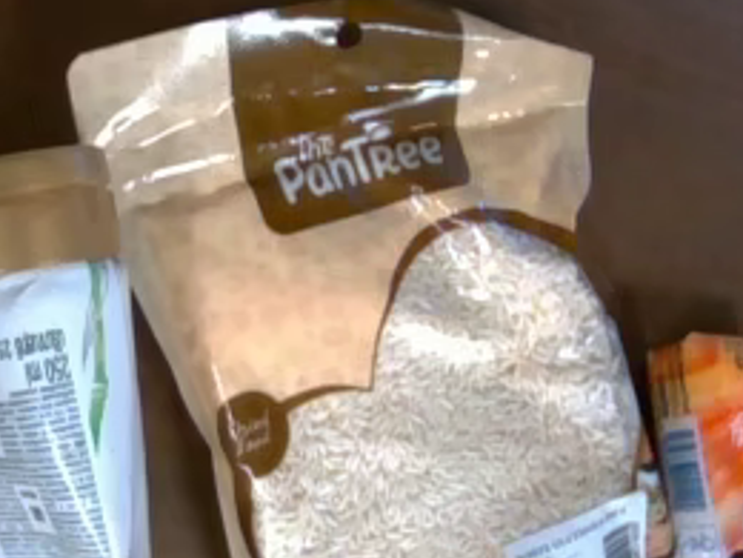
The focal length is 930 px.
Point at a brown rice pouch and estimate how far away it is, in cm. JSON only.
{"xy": [344, 138], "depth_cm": 27.1}
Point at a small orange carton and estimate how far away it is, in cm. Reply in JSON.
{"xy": [735, 410], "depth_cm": 29.6}
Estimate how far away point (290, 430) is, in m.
0.265
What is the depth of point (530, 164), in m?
0.289
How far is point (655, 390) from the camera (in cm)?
30.8
